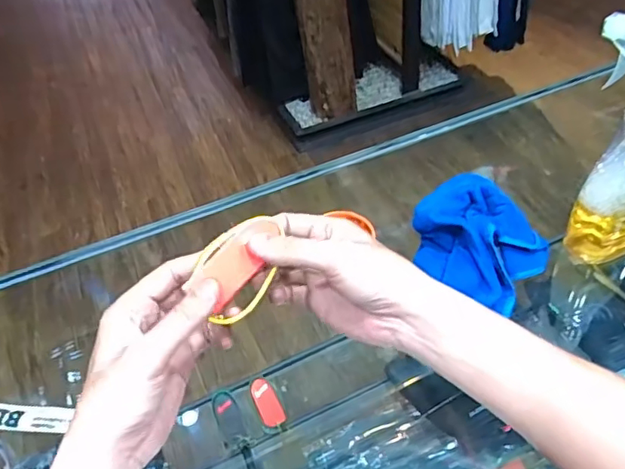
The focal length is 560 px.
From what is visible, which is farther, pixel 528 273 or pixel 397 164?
pixel 397 164

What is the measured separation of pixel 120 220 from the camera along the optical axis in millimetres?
2433

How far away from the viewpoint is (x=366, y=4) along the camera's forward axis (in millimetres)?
2557

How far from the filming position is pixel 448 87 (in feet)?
9.164

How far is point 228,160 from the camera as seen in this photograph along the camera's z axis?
8.700 ft

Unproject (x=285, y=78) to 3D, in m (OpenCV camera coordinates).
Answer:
(-0.127, -0.749, 2.677)

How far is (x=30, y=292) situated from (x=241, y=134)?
1.185m

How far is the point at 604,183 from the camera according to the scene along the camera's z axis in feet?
1.521

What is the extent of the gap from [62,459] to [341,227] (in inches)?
8.82

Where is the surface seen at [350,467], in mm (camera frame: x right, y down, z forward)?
(70, 424, 1015)

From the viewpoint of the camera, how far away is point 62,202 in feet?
8.430

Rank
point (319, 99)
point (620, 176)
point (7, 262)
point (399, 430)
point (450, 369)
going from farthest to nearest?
point (319, 99)
point (7, 262)
point (399, 430)
point (620, 176)
point (450, 369)

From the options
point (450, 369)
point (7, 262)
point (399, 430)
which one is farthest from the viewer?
point (7, 262)

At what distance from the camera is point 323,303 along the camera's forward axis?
419 mm

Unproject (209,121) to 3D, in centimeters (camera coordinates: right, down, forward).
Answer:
(-51.7, -57.4, 288.4)

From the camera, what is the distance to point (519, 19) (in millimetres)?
2438

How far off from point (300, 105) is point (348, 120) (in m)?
0.246

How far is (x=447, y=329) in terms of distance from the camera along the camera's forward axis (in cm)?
36.8

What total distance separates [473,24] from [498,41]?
0.167 meters

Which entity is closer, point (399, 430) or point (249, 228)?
point (249, 228)

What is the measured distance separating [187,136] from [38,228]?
78.4 centimetres

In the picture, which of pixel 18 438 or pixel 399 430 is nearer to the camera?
pixel 18 438

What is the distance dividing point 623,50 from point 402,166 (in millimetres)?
2053
